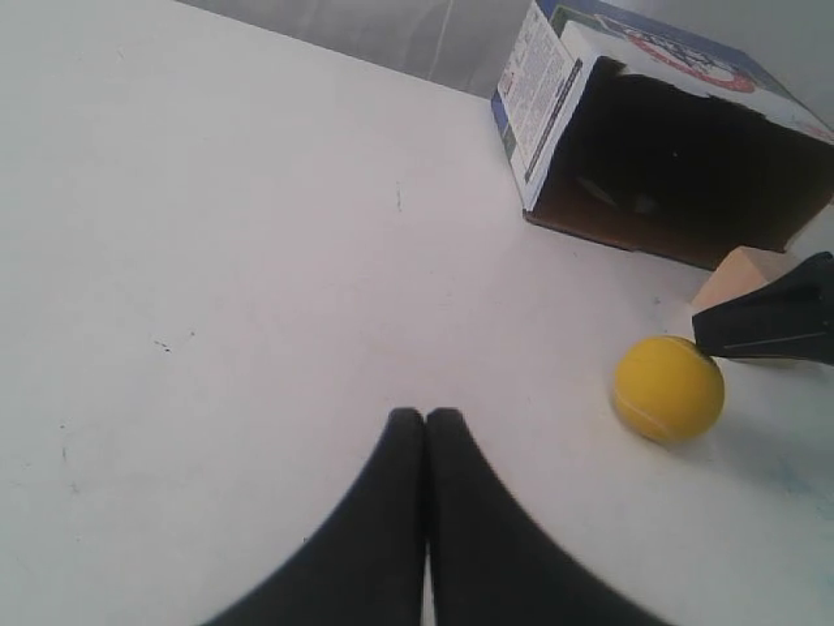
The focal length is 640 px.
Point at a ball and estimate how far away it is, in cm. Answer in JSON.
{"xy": [667, 384], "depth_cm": 34.1}
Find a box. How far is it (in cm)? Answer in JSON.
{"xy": [653, 140], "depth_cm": 49.7}
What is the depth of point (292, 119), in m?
0.54
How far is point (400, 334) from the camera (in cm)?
38.4
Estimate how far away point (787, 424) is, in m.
0.43
